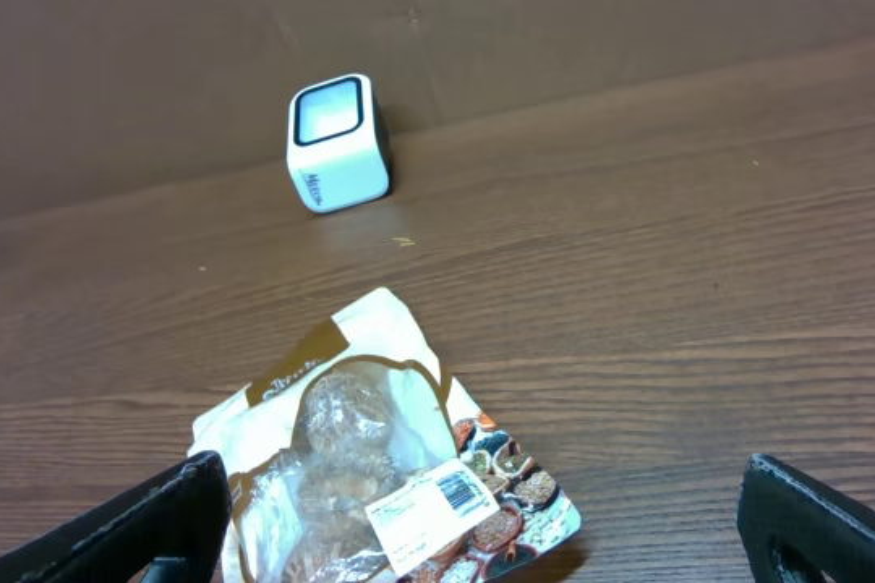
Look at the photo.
- hand lateral shift for the printed barcode @ (462, 494): left by 0.9 cm
- required vertical TCP shift to the printed barcode @ (462, 494), wrist frame: down by 10.2 cm
- the packet distance (gripper tips): 19.5 cm
- gripper advance to level with the printed barcode @ (462, 494): 9.5 cm
